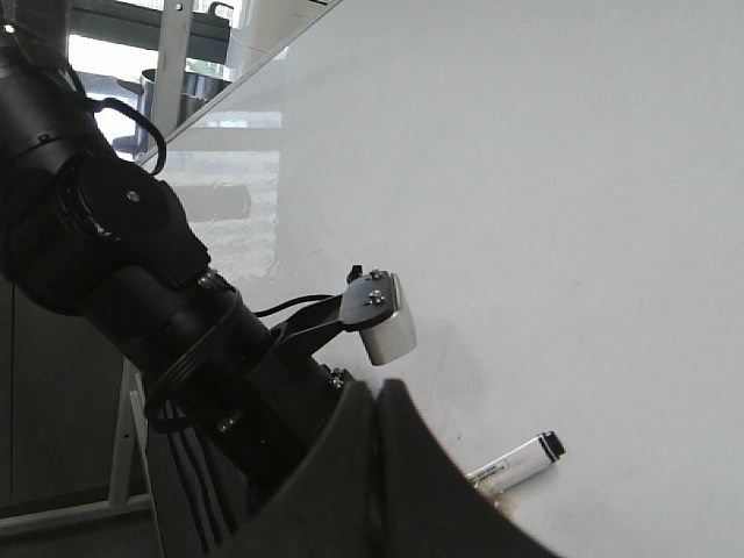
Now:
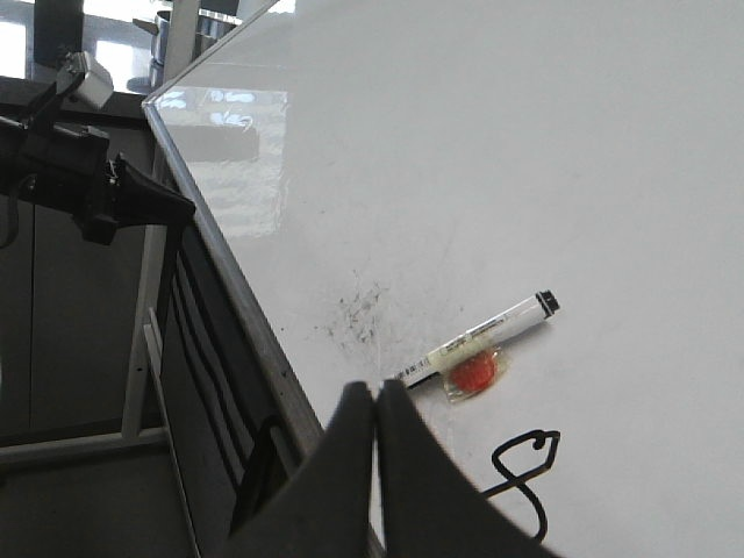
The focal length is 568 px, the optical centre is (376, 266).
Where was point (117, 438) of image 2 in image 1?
[105, 507]
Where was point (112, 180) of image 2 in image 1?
moved
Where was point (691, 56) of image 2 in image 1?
[693, 151]
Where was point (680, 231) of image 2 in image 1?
[694, 360]
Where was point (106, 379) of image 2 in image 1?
[92, 447]
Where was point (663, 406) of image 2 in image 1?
out of view
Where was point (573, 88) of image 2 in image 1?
[568, 181]
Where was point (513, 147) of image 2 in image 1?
[506, 244]
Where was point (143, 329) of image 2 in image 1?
[129, 395]
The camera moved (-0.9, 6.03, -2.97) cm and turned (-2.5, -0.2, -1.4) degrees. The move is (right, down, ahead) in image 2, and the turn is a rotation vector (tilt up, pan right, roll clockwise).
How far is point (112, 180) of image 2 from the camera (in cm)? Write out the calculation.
Same point in image 1: it moved, so can't triangulate
Estimated depth ≈ 43.4 cm
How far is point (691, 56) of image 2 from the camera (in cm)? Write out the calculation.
Same point in image 1: (693, 151)
Lens distortion: small
With the camera's turn undone = (693, 151) rotated by (2.5, 0.2, 1.4) degrees = (702, 133)
Disparity in y = 133 - 56 = 77 px
Pixels from centre = 133 - 266 = -133 px
Depth = (focal length · move down - pixels from centre · move ahead) / disparity = (568 · 6.03 - (-133) · (-2.97)) / 77 = (3425.04 - 395.01) / 77 = 3030.03 / 77 = 39.4 cm
